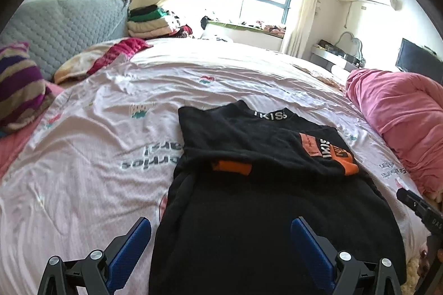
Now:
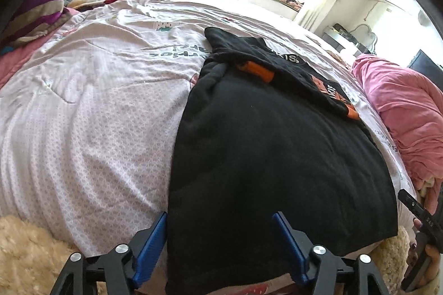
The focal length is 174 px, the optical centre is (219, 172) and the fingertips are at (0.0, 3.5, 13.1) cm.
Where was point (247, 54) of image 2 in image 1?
[218, 152]
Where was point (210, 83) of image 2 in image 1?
[174, 218]
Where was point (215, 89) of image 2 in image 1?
[181, 222]
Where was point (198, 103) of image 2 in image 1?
[162, 252]
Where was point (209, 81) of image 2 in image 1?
[173, 215]
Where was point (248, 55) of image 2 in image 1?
[218, 154]
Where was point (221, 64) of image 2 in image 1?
[188, 177]
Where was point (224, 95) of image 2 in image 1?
[189, 231]
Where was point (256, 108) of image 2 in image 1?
[224, 237]
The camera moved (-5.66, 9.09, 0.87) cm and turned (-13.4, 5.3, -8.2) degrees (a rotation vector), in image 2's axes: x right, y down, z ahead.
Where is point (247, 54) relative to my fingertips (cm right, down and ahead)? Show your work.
Match in image 1: (218, 152)
Lens distortion: too large to triangulate
Estimated depth ≈ 20.5 cm
Right of the camera ≈ 4.0 cm
Down from the camera ≈ -16.9 cm
Offset = (right, down, depth) − fingertips = (4.0, -16.9, 20.5) − (0.0, 3.5, 13.1) = (4.0, -20.4, 7.4) cm
Would the fingertips close on that exact spot? no
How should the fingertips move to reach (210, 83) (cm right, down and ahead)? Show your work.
Match in image 1: (174, 218)
Lens distortion: too large to triangulate
Estimated depth ≈ 16.3 cm
Right of the camera ≈ -1.0 cm
Down from the camera ≈ -9.2 cm
Offset = (right, down, depth) − fingertips = (-1.0, -9.2, 16.3) − (0.0, 3.5, 13.1) = (-1.0, -12.7, 3.2) cm
Would the fingertips close on that exact spot? no
